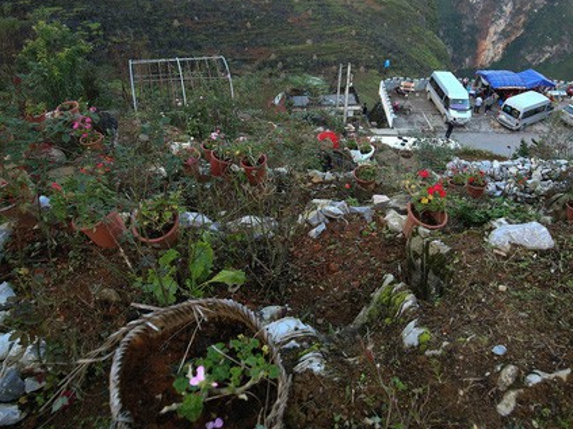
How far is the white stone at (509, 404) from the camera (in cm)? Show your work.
Edges: (519, 389), (500, 416)
Actual size ≈ 16.9 cm
Apparent size = √((519 − 500)² + (416 − 389)²) = 33 px
Focal length ≈ 370 px
Depth = focal length × actual size ÷ apparent size = 370 × 16.9 ÷ 33 = 189.5 cm
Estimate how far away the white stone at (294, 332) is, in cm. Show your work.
Edges: (266, 331), (316, 331)
Actual size ≈ 32.1 cm
Apparent size = 316 − 266 = 50 px
Depth = focal length × actual size ÷ apparent size = 370 × 32.1 ÷ 50 = 237.5 cm
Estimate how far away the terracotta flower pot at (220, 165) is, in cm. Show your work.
Edges: (215, 151), (215, 177)
Actual size ≈ 32.4 cm
Apparent size = 177 − 151 = 26 px
Depth = focal length × actual size ÷ apparent size = 370 × 32.4 ÷ 26 = 461.1 cm
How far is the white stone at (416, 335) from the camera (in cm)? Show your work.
Edges: (414, 319), (414, 347)
Actual size ≈ 17.4 cm
Apparent size = 347 − 319 = 28 px
Depth = focal length × actual size ÷ apparent size = 370 × 17.4 ÷ 28 = 229.9 cm
